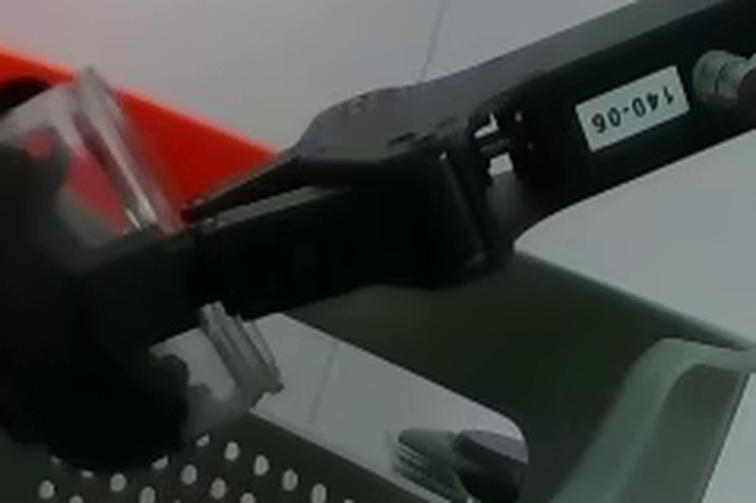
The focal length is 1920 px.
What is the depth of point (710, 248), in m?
0.838
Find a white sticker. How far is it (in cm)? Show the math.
Location: (643, 105)
Edges: (584, 129), (680, 89)
Span in the image = √((680 − 584)² + (129 − 89)²) = 104 px
Real span ≈ 2.2 cm
Distance from the camera = focal length × real span ÷ span in the image = 1920 × 2.2 ÷ 104 = 40.6 cm
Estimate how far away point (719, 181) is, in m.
0.828
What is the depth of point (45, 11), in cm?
52.7
